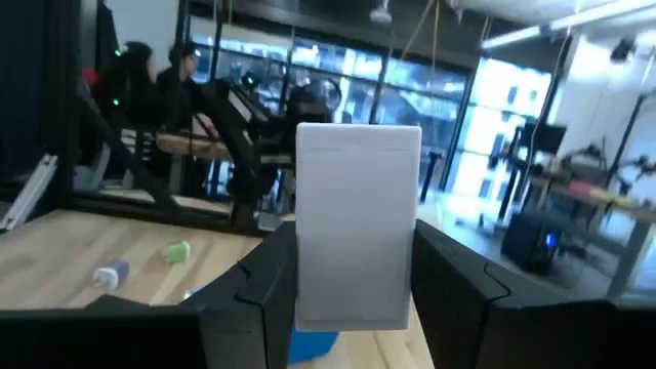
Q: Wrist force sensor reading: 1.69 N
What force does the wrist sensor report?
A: The wrist sensor reports a force of 1.69 N.
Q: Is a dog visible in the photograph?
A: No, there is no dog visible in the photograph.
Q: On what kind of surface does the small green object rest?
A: A light wooden tabletop
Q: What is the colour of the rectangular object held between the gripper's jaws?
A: White
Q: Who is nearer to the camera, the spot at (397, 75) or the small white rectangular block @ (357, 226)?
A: small white rectangular block @ (357, 226)
